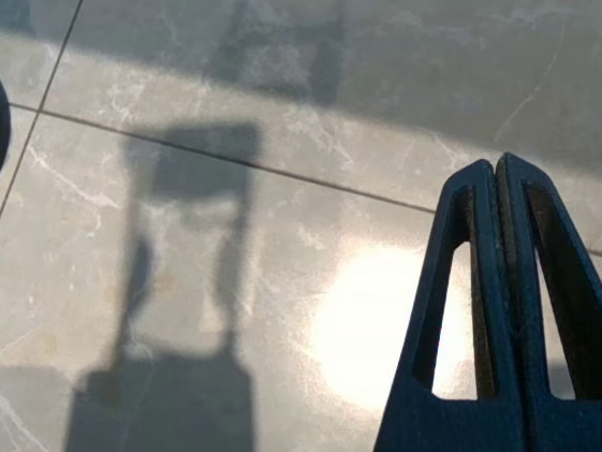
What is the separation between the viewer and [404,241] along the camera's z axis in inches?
25.53

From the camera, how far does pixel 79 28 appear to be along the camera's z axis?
771 millimetres

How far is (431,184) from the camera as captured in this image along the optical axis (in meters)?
0.596

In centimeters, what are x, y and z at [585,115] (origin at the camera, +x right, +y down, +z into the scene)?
(27.4, -10.7, 62.2)

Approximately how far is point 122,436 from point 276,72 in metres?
0.381

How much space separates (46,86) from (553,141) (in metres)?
0.525

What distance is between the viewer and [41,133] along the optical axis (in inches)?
30.02

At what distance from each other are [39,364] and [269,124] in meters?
0.322

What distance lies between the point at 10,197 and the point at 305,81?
0.322 meters

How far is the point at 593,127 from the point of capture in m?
0.618

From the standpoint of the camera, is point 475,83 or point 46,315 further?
point 46,315

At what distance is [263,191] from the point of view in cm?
69.3

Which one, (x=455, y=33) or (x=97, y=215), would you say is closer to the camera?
(x=455, y=33)

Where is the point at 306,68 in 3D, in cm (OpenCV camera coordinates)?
(0.7, -16.0, 70.3)

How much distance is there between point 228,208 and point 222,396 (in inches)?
7.07

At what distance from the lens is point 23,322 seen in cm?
73.3

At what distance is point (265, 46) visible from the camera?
71.7cm

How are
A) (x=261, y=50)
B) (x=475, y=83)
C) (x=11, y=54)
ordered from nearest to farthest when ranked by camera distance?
1. (x=475, y=83)
2. (x=261, y=50)
3. (x=11, y=54)

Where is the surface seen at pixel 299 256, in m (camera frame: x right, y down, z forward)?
(0.001, 0.030, 0.673)

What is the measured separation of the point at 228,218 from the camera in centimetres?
69.8

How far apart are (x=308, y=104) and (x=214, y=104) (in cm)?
9.7

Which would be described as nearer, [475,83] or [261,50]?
[475,83]

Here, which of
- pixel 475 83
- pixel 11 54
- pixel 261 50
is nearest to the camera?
pixel 475 83
